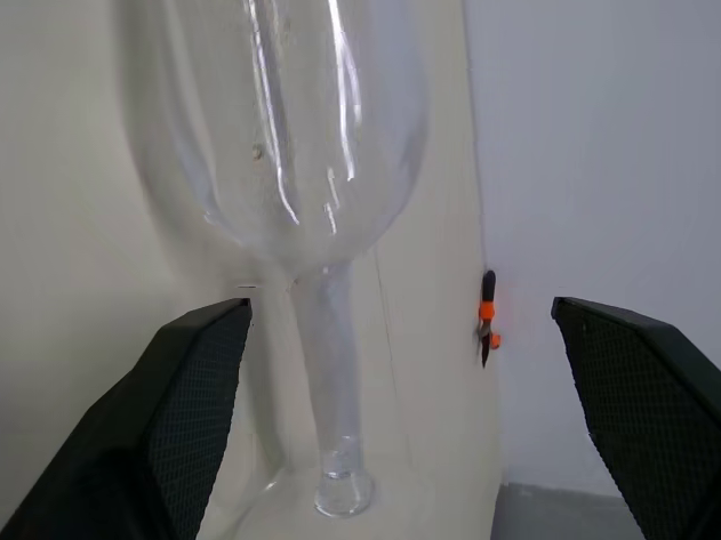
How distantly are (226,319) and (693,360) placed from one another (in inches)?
3.13

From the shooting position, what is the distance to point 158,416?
2.33 inches

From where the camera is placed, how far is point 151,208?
11.7 centimetres

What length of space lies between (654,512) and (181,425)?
0.074 meters

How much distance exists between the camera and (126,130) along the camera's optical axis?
0.367ft

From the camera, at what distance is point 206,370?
0.075 m

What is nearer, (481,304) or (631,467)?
(631,467)

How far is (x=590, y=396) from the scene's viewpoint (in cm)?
8.8

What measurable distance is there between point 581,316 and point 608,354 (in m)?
0.011

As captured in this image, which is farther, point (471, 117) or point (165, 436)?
point (471, 117)

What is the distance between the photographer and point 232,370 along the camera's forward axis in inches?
3.59

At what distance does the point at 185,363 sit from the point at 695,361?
7.8 cm

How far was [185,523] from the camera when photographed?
6.7cm

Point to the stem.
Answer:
[327,372]

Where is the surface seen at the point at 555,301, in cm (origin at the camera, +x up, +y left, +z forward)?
(-0.7, -4.4, 10.3)

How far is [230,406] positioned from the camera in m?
0.089

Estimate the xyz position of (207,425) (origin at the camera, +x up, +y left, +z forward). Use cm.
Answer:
(-2.6, 2.6, 7.5)
